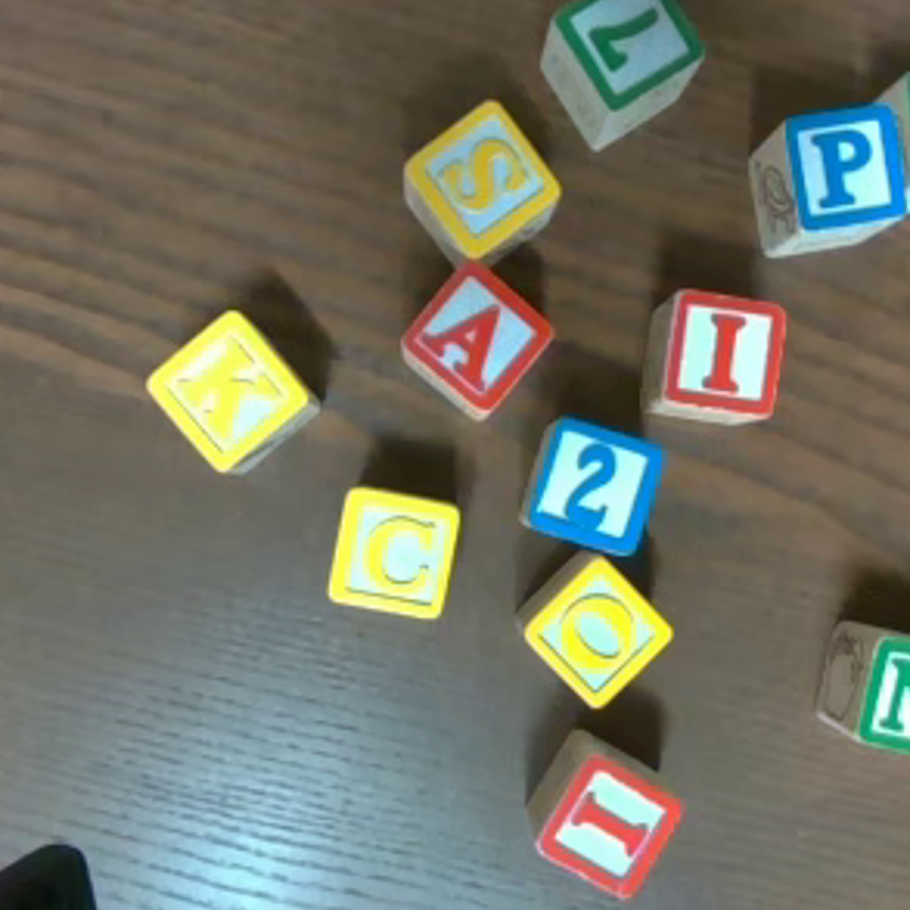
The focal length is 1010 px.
[request] The yellow block @ <399, 529> width?
a. 29 millimeters b. 54 millimeters
[reply] a
[request] Give me the depth of the yellow block @ <399, 529>.
a. 452 millimeters b. 257 millimeters
[reply] b
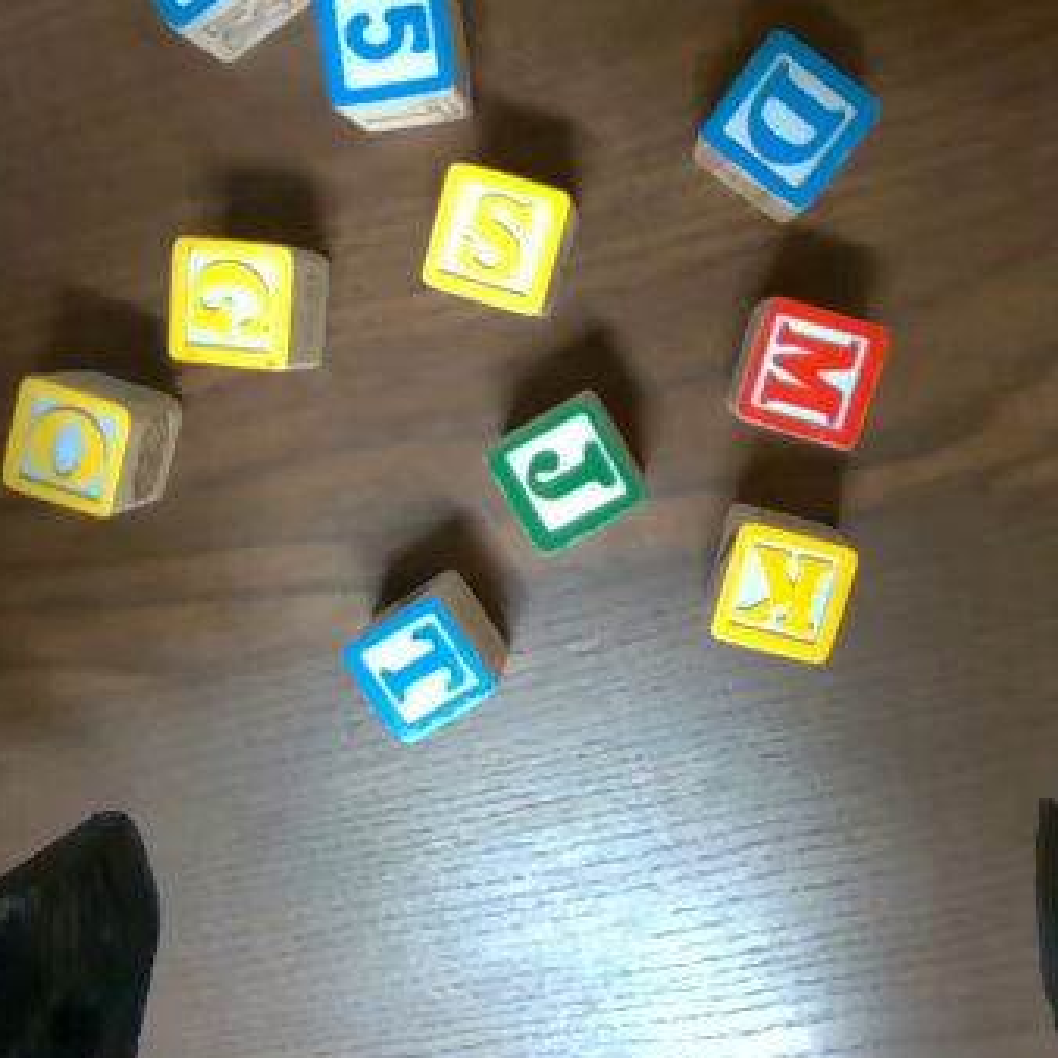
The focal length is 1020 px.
[request] The yellow cube @ <502, 233> width?
a. 16 millimeters b. 31 millimeters
[reply] b
[request] Give me the depth of the blue-lettered cube @ <389, 23>.
a. 124 millimeters b. 235 millimeters
[reply] b
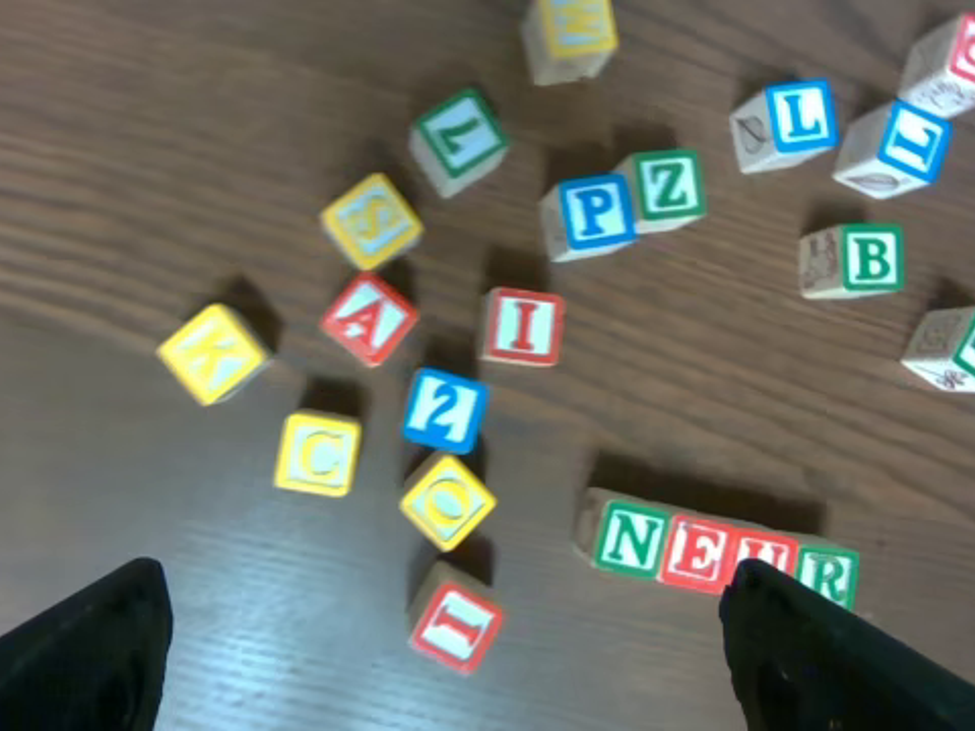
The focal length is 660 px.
[request] The blue-lettered cube @ <588, 212> width?
a. 38 millimeters b. 67 millimeters c. 117 millimeters
[reply] a
[request] Give me the depth of the yellow block @ <214, 354>.
a. 164 millimeters b. 261 millimeters c. 415 millimeters d. 660 millimeters
[reply] b
